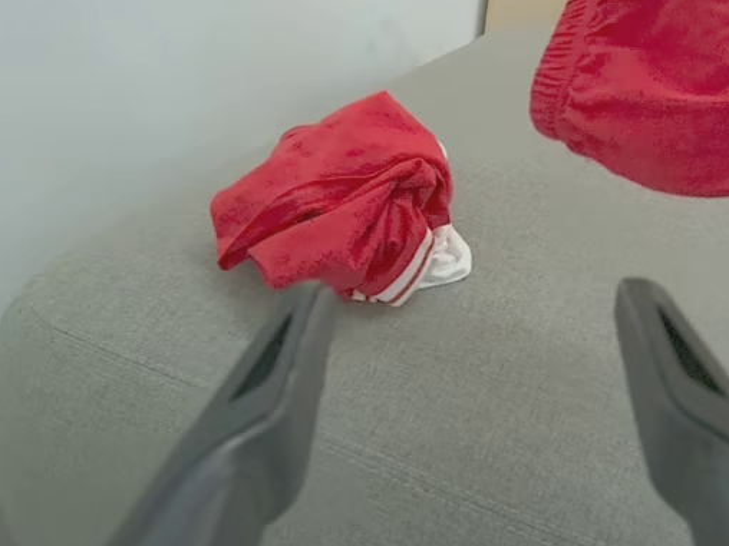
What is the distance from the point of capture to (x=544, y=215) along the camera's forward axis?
0.53 metres

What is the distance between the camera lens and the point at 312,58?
3.593ft

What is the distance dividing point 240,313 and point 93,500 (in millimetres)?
152

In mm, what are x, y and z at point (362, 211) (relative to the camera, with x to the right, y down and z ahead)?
(0, -36, 409)

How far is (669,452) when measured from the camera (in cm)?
7.8

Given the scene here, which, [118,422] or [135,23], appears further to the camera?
[135,23]

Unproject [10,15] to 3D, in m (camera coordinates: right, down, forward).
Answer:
(-0.321, -0.237, 0.670)

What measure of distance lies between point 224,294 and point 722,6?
35.1 cm

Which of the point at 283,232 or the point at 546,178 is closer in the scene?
the point at 283,232

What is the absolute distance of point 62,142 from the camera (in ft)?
2.51

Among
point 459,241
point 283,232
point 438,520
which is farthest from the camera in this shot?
point 459,241

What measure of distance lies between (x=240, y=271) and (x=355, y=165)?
0.12m

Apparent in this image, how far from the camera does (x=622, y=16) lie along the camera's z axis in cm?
21.4

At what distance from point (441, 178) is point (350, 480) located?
18.4 centimetres

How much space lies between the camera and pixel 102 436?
0.45m

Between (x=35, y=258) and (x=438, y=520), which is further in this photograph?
(x=35, y=258)

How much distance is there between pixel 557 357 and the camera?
41.4 centimetres

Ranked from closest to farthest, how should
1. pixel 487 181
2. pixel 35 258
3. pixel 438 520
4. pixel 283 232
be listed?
1. pixel 438 520
2. pixel 283 232
3. pixel 487 181
4. pixel 35 258

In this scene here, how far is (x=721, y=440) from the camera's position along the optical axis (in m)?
0.07

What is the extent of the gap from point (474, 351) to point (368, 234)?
3.75 inches

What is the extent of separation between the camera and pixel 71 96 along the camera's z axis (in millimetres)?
757

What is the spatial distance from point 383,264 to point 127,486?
0.672 feet

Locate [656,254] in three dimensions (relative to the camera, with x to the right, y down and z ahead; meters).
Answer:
(0.218, -0.014, 0.500)
